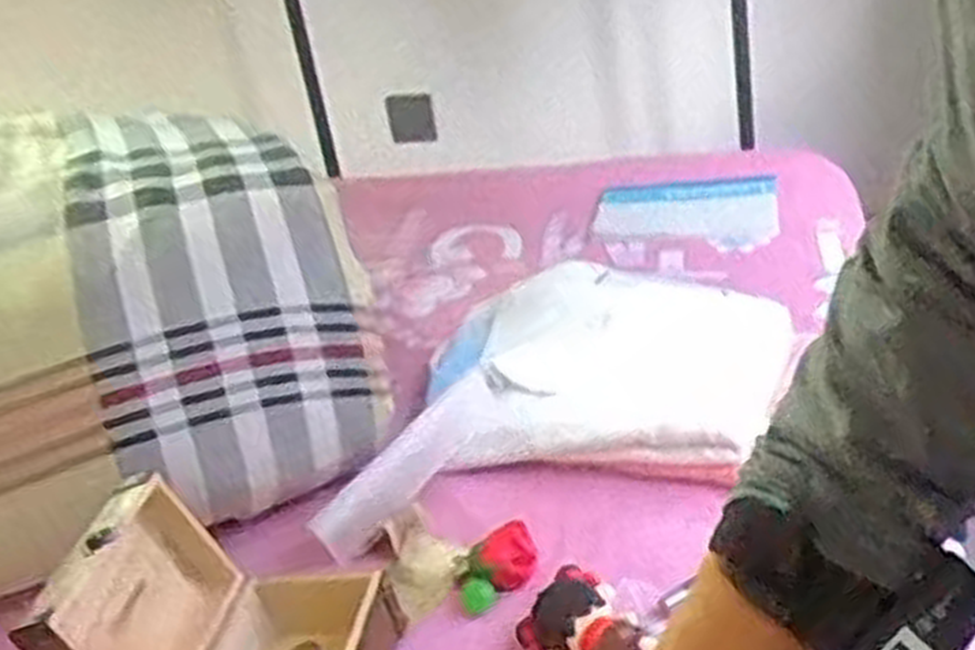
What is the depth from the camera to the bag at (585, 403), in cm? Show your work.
Edges: (315, 515), (768, 420)
Real size across the line of sight ≈ 39.8 cm
Size in pixels = √((768 − 315)² + (515 − 420)²) = 463 px
Focal length ≈ 1090 px
Distance = focal length × real size ÷ size in pixels = 1090 × 39.8 ÷ 463 = 93.7 cm
